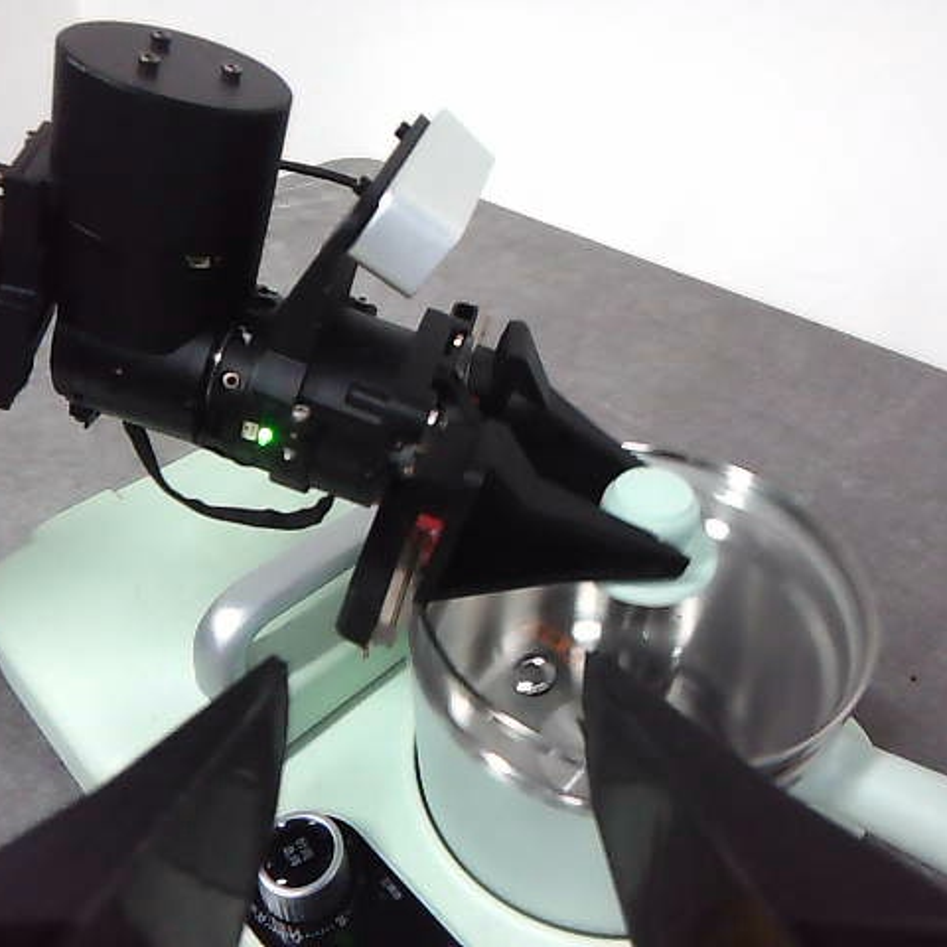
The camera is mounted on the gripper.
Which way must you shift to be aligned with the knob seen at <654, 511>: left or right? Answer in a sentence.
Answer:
The knob seen at <654, 511> is positioned to the gripper's right.
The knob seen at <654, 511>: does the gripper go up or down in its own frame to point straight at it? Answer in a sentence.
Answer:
For pointing at the knob seen at <654, 511>, the required vertical shift in the tool frame is down.
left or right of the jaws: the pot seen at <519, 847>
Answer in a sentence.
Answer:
To line up with the pot seen at <519, 847>, the gripper must shift right.
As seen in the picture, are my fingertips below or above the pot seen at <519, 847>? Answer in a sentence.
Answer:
In the picture, the fingertips are above the pot seen at <519, 847>.
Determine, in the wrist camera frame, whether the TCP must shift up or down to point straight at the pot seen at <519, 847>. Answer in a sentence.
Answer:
For pointing at the pot seen at <519, 847>, the required shift in the wrist image is down.
